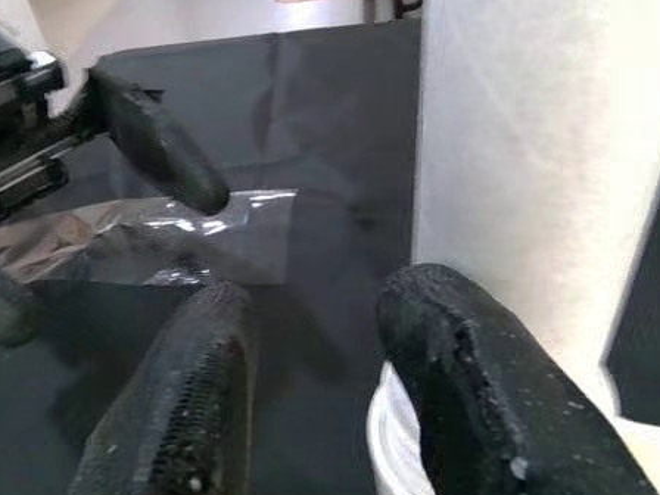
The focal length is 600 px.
- Depth estimate for the surface at (97, 72), please. Use cm. No need to be exact. Write numbers in words.
- twenty centimetres
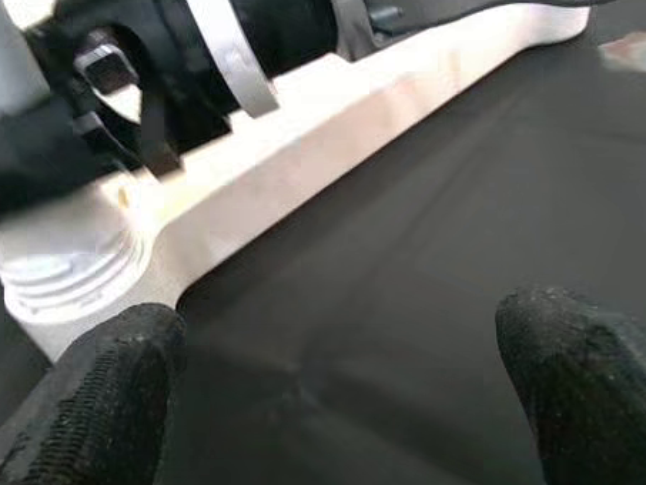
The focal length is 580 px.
- Depth estimate for the surface at (335, 156), please. Use cm. No need to be exact. Write numbers in words.
- thirty-one centimetres
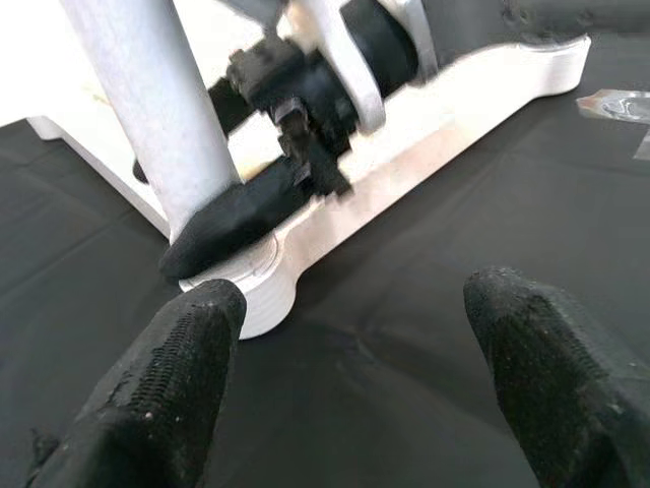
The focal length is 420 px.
- Depth estimate for the surface at (206, 355), please. Use cm. No need to be exact. Write numbers in words.
- seven centimetres
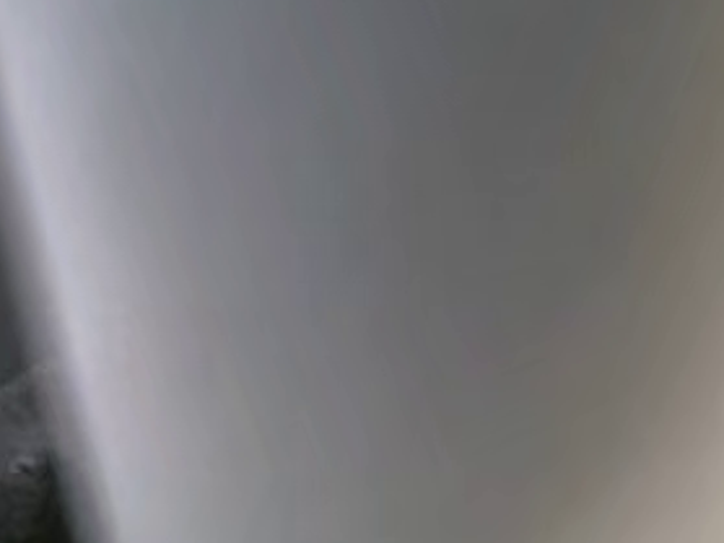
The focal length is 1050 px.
- Depth estimate for the surface at (621, 492), please. Use cm. No need to be exact. Write numbers in words.
- six centimetres
